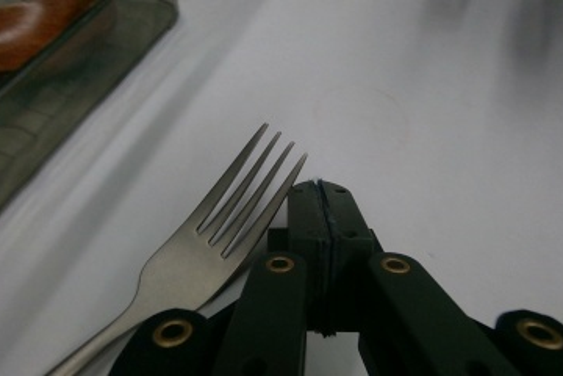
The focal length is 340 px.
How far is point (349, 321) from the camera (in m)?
0.076
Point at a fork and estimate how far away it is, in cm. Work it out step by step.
Location: (188, 270)
Opposite edges: (159, 248), (214, 295)
Size in pixels = sqrt((214 - 159)**2 + (295 - 248)**2) = 72 px
Actual size ~ 2.3 cm
Depth = focal length * actual size / size in pixels = 340 * 2.3 / 72 = 10.9 cm
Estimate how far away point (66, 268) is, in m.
0.103
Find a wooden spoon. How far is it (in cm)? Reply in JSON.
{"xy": [7, 33], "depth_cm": 12.6}
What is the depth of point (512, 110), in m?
0.149
